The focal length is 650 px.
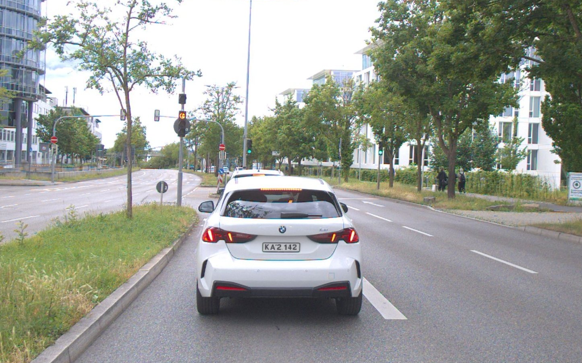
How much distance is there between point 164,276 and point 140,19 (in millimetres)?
8078

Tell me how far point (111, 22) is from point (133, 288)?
7835 mm

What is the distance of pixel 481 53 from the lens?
18.7m

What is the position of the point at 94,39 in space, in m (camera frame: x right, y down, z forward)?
(-4.37, -3.02, 14.30)

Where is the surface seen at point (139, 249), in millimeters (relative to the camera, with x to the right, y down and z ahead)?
(-2527, 1076, 10739)

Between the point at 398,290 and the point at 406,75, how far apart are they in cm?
2700

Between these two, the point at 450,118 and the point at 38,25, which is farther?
the point at 450,118

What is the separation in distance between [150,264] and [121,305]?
9.17ft

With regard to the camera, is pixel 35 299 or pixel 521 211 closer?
pixel 35 299

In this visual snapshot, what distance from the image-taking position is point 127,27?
15503mm

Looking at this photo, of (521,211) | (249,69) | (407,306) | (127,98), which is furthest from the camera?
(249,69)

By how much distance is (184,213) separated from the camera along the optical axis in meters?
19.4

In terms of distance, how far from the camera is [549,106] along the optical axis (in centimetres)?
3352

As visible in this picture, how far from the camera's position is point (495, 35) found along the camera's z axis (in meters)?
20.2

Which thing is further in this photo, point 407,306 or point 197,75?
point 197,75

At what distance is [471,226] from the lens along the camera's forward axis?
63.9 ft

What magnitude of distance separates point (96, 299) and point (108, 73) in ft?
34.0

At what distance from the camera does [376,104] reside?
128ft

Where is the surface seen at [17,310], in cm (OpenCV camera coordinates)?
(-246, 110, 579)

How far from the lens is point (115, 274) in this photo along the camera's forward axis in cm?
838

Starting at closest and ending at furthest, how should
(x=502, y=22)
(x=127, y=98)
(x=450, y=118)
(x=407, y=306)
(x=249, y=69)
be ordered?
(x=407, y=306), (x=127, y=98), (x=502, y=22), (x=450, y=118), (x=249, y=69)

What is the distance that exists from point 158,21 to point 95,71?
2.15 m

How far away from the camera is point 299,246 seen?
6645 millimetres
